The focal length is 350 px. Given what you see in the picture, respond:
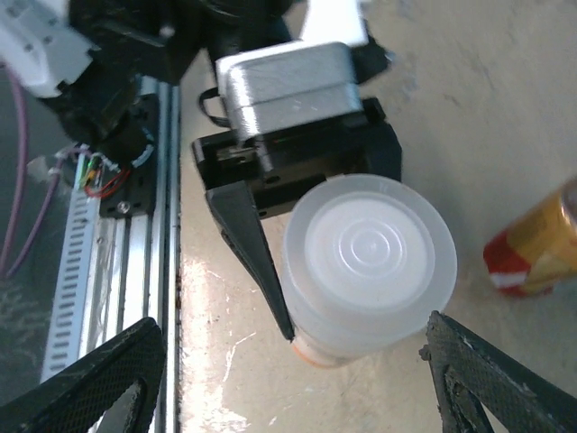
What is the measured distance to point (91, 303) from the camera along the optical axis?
1.325 ft

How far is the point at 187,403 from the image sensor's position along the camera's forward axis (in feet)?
1.139

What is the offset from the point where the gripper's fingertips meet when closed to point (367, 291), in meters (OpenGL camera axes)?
(0.023, 0.009, -0.014)

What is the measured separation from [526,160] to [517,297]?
168 millimetres

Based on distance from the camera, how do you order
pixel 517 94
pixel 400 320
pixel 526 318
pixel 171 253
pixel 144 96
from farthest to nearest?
pixel 144 96
pixel 517 94
pixel 171 253
pixel 526 318
pixel 400 320

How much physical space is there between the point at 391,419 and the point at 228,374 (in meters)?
0.160

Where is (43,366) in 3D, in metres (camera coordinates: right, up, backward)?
(-0.266, -0.165, -0.379)

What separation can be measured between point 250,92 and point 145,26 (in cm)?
14.7

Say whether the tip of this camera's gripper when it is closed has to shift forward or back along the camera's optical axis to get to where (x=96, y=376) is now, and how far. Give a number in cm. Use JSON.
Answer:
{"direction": "back", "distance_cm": 3.0}

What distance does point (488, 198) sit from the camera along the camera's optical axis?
400 millimetres

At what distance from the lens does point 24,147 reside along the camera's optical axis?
51.0 centimetres

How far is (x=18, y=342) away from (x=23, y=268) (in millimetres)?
90

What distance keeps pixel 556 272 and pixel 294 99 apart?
0.910 ft

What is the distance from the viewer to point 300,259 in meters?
0.112

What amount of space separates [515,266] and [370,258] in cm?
26.7

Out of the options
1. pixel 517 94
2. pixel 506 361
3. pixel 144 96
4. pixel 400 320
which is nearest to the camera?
pixel 506 361

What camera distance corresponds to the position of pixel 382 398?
32.8 centimetres

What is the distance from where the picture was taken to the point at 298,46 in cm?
11.1

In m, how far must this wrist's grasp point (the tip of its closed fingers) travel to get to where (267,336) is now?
0.286

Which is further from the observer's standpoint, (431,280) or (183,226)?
(183,226)

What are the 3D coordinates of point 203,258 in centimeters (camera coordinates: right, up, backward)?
(-9.9, -5.1, -41.1)

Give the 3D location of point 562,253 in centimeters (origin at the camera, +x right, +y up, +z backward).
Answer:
(20.1, -2.9, -25.7)

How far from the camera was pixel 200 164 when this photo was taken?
0.555 feet

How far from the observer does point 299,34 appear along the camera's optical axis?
553mm

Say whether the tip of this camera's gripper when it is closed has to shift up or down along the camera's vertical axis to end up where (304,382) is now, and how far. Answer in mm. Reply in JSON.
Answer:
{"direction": "down", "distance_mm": 130}

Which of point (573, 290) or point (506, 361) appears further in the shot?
point (573, 290)
